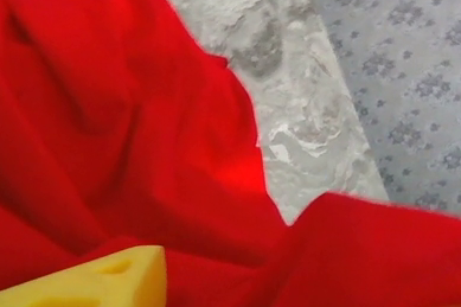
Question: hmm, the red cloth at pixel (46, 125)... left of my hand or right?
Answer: left

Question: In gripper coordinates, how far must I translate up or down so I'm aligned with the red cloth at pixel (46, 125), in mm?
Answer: down 52

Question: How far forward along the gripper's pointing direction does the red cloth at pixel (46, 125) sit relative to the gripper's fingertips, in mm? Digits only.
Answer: 153

